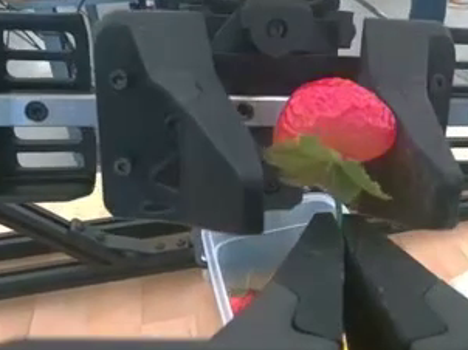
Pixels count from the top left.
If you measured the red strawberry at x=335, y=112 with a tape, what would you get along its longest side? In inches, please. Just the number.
1.0
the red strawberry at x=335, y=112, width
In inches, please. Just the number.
0.6
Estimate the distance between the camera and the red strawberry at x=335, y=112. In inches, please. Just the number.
4.3
